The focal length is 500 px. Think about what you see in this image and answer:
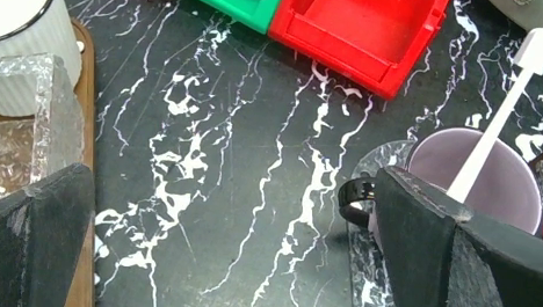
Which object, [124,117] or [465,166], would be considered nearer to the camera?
[465,166]

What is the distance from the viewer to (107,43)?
43.5 cm

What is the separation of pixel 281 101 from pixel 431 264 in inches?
13.14

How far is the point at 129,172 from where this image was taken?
388mm

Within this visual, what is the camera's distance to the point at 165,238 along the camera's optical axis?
0.371m

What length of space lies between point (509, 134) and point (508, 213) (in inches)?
5.40

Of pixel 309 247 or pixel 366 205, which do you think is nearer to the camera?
pixel 366 205

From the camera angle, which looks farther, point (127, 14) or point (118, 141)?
point (127, 14)

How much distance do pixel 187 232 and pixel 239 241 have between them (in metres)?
0.039

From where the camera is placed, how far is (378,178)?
0.149m

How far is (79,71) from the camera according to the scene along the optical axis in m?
0.376

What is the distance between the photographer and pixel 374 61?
1.337 feet

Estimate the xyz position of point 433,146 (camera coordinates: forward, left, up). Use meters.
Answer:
(0.333, -0.106, 0.005)

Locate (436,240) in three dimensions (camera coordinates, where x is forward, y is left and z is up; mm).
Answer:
(102, -33, -17)

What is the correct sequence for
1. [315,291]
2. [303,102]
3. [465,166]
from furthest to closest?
[303,102] > [315,291] > [465,166]

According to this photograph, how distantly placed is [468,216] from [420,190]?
1.7cm

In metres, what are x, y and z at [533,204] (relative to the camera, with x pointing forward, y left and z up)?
(0.318, -0.162, -0.031)

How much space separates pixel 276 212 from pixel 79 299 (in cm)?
15.0

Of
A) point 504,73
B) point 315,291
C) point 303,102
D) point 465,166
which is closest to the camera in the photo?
point 465,166

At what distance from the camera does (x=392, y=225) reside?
0.435 feet

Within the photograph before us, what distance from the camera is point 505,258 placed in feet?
0.258

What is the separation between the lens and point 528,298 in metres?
0.070

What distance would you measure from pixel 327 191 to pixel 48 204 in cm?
30.2
